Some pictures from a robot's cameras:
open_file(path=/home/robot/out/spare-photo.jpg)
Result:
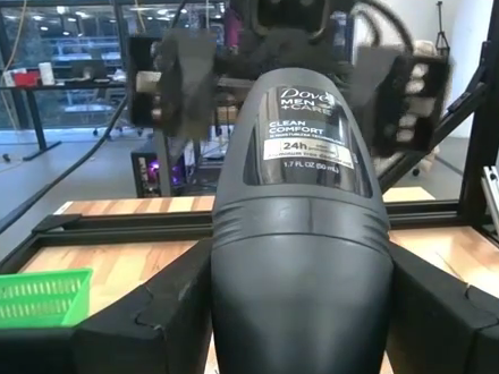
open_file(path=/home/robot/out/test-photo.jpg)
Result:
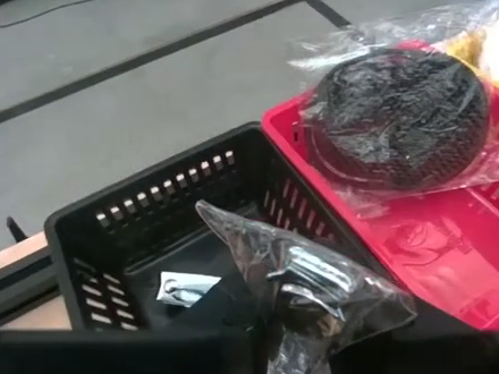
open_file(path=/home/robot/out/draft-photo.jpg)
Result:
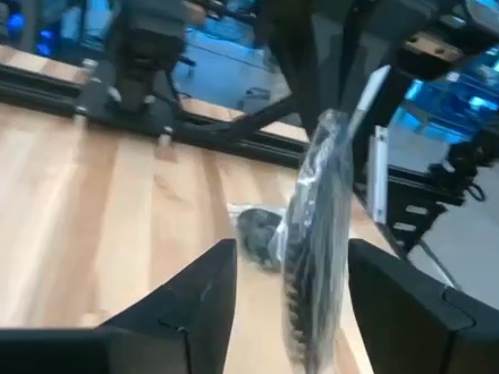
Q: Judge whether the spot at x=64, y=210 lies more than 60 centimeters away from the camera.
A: no
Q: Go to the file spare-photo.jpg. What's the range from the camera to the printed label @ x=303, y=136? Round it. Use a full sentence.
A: The camera is separated from the printed label @ x=303, y=136 by 10 centimeters.
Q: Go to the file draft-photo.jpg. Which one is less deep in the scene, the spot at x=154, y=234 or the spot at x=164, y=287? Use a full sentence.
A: In the comparison between the spot at x=154, y=234 and the spot at x=164, y=287, the closer to the camera is the spot at x=164, y=287.
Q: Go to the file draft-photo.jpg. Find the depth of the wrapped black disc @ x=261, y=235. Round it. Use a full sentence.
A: The distance between the camera and the wrapped black disc @ x=261, y=235 comes out to 39 centimeters.
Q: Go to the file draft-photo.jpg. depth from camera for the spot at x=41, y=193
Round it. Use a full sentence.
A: Relative to the camera, the spot at x=41, y=193 sits at a depth of 35 centimeters.
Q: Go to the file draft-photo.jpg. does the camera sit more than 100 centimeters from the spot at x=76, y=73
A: no
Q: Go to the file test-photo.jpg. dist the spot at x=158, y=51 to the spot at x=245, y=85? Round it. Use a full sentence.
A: The spot at x=158, y=51 and the spot at x=245, y=85 sit about 50 centimeters from each other.
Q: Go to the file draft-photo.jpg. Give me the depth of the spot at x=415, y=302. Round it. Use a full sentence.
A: The spot at x=415, y=302 has a depth from the camera of 7 centimeters.
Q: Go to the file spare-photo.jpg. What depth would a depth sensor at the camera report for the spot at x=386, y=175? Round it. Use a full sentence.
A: From where the picture was taken, the spot at x=386, y=175 is about 57 centimeters away.
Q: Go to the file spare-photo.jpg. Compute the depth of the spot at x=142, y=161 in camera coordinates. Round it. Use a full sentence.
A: The range from the camera to the spot at x=142, y=161 is 251 centimeters.
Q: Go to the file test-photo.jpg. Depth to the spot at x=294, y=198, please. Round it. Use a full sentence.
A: The picture puts the spot at x=294, y=198 at a depth of 18 centimeters.
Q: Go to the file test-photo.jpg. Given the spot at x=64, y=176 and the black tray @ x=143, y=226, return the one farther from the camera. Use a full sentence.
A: Between the spot at x=64, y=176 and the black tray @ x=143, y=226, the one lying at greater depth is the spot at x=64, y=176.
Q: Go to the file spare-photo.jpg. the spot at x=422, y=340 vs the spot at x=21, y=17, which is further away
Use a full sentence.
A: Looking at the spot at x=422, y=340 and the spot at x=21, y=17, the one further back is the spot at x=21, y=17.
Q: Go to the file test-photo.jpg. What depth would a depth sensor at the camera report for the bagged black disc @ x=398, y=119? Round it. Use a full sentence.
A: The camera is separated from the bagged black disc @ x=398, y=119 by 18 centimeters.
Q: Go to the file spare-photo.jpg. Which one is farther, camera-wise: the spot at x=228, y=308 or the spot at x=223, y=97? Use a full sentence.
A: Comparing the spot at x=223, y=97 and the spot at x=228, y=308, the more distant object is the spot at x=223, y=97.
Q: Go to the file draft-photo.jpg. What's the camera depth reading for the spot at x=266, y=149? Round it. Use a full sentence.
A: The camera is separated from the spot at x=266, y=149 by 58 centimeters.
